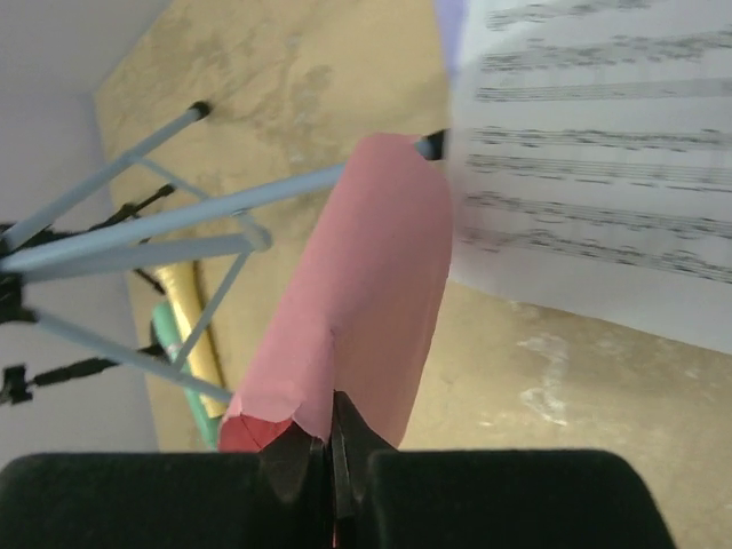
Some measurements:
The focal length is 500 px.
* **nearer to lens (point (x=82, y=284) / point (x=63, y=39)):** point (x=63, y=39)
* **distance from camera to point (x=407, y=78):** 14.5 inches
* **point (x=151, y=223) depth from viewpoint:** 12.1 inches
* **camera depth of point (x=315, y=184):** 12.7 inches
